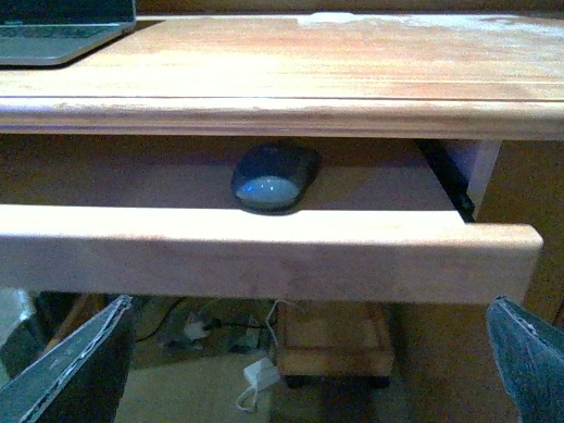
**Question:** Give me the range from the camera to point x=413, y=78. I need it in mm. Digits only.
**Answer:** 337

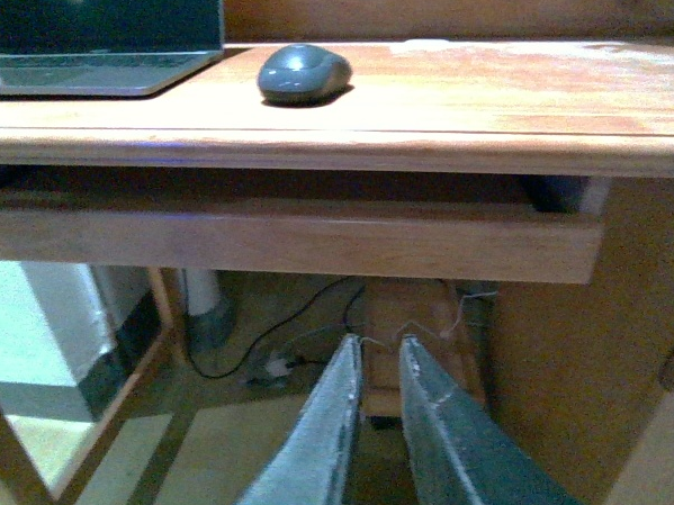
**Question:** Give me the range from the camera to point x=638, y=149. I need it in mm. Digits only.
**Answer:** 265

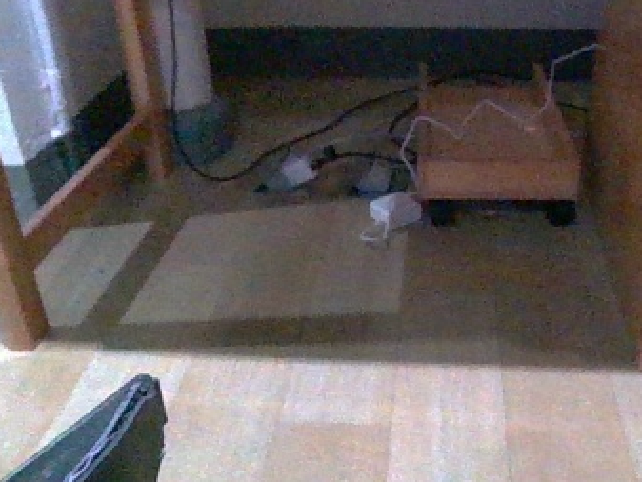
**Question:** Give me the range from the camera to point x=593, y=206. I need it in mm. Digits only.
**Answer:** 1142

